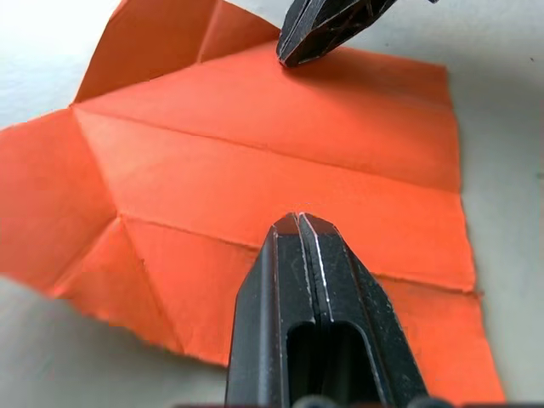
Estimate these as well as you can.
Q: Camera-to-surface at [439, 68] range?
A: 0.155m
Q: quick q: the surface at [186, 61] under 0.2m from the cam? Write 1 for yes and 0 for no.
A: 1
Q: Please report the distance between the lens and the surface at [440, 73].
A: 0.153m
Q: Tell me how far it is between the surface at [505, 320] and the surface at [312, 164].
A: 0.074m
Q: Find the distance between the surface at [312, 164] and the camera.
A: 0.118m
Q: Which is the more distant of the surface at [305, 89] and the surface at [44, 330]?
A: the surface at [305, 89]
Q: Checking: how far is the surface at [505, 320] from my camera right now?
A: 0.093m
